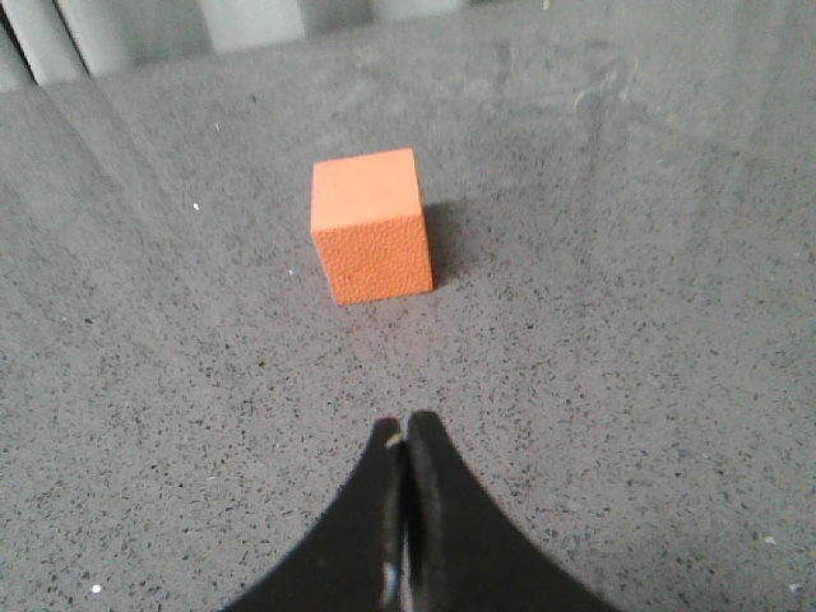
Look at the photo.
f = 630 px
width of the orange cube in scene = 59 mm
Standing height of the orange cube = 59 mm
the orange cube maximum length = 83 mm
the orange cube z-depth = 330 mm
